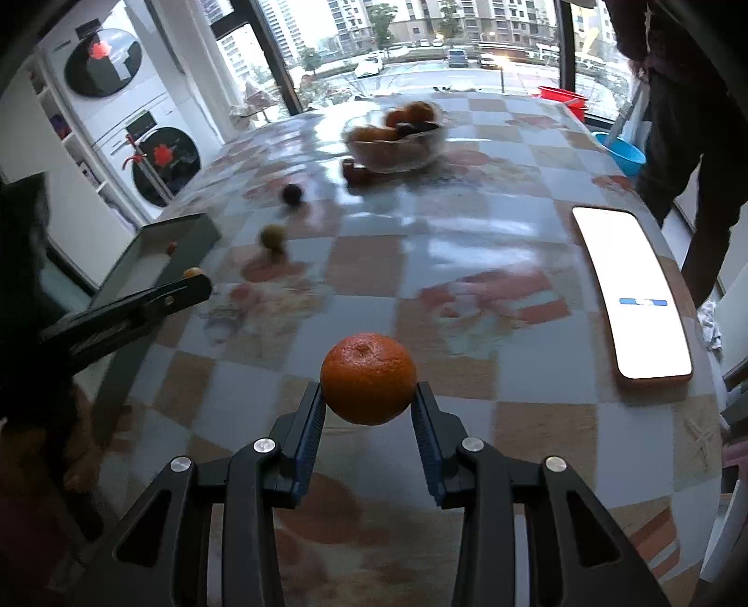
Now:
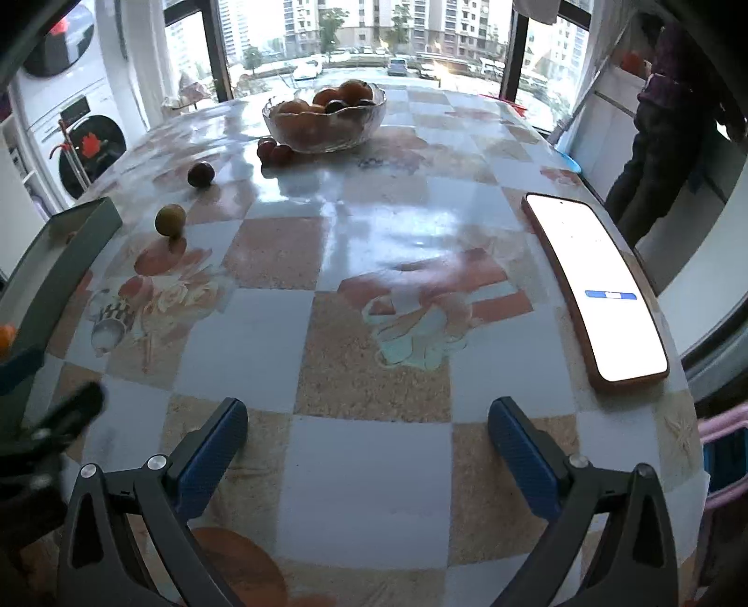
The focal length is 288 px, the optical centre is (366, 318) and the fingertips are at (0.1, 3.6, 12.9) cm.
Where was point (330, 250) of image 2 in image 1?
[408, 264]
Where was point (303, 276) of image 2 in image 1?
[387, 285]
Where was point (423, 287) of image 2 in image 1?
[480, 295]
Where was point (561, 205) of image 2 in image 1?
[605, 215]
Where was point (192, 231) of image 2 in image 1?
[291, 246]
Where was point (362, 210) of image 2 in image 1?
[433, 227]
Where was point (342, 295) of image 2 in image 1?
[418, 301]
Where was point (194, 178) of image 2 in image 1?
[286, 198]
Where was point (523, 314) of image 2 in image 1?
[561, 318]
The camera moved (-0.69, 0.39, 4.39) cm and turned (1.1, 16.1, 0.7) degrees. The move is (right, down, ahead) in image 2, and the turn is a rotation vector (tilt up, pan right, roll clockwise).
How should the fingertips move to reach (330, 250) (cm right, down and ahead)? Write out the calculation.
Same point in image 1: (408, 264)
Lens distortion: small
With the camera's turn undone = (408, 264) rotated by (-1.1, -16.1, -0.7) degrees = (326, 270)
Disparity in y = 270 − 250 = 20 px
Pixels from centre = 270 − 318 = -48 px
Depth = (focal length × move down − pixels from centre × move ahead) ÷ disparity = (288 × 0.39 − (-48) × 4.39) ÷ 20 = (112.32 − (-210.72)) ÷ 20 = 323.04 ÷ 20 = 16.2 cm
Right of the camera = (x − centre x) × depth ÷ focal length = (330 − 366) × 16.2 ÷ 288 = -2.0 cm
Down from the camera = (y − centre y) × depth ÷ focal length = (250 − 318) × 16.2 ÷ 288 = -3.8 cm
From the fingertips = (right, down, depth) − fingertips = (-2.0, -3.8, 16.2) − (0.1, 3.6, 12.9) = (-2.1, -7.4, 3.3) cm
Would closing now pinch that exact spot? no
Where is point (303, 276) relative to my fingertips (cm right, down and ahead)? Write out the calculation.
Same point in image 1: (387, 285)
Lens distortion: too large to triangulate
Estimated depth ≈ 15.2 cm
Right of the camera = (x − centre x) × depth ÷ focal length = (303 − 366) × 15.2 ÷ 288 = -3.3 cm
Down from the camera = (y − centre y) × depth ÷ focal length = (276 − 318) × 15.2 ÷ 288 = -2.2 cm
From the fingertips = (right, down, depth) − fingertips = (-3.3, -2.2, 15.2) − (0.1, 3.6, 12.9) = (-3.4, -5.8, 2.3) cm
Would closing now pinch that exact spot? no
